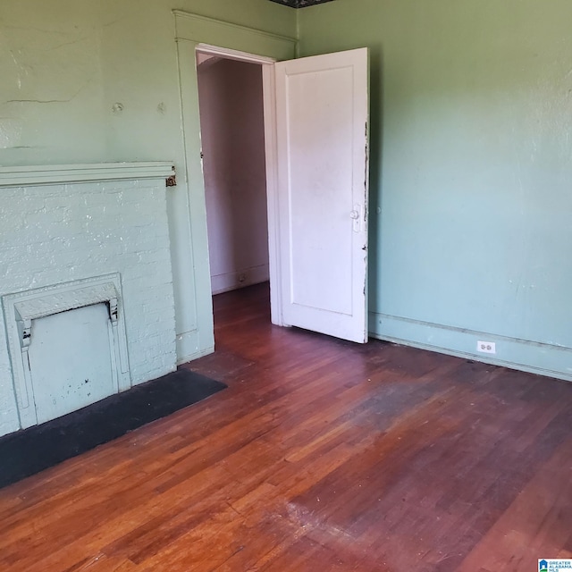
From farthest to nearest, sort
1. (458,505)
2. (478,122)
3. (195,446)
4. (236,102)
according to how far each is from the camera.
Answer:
1. (236,102)
2. (478,122)
3. (195,446)
4. (458,505)

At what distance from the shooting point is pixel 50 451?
2689mm

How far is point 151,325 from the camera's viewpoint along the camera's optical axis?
3459mm

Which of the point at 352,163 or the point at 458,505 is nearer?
the point at 458,505

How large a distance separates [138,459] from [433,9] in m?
3.29

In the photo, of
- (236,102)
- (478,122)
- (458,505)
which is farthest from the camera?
(236,102)

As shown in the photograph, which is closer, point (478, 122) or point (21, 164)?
point (21, 164)

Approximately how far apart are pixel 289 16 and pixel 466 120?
66.2 inches

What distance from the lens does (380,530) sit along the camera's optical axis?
6.79ft

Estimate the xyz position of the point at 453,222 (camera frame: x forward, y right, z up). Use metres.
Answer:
(3.68, 1.15, 0.44)

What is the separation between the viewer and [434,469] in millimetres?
2453

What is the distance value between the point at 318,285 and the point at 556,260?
1685 millimetres

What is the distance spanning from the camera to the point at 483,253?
3.58 m

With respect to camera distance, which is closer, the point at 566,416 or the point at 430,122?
the point at 566,416

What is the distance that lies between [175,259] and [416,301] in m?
1.77

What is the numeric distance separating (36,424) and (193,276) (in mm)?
1387

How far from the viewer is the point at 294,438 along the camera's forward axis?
276cm

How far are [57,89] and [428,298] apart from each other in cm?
274

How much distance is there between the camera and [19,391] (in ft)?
9.33

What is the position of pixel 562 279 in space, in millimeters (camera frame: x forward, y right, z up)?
(3293, 1703, 41)

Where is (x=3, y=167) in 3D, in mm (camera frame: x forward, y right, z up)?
(2627, -1389, 581)

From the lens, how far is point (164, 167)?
3.31 m

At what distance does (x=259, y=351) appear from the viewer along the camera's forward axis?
13.1 ft
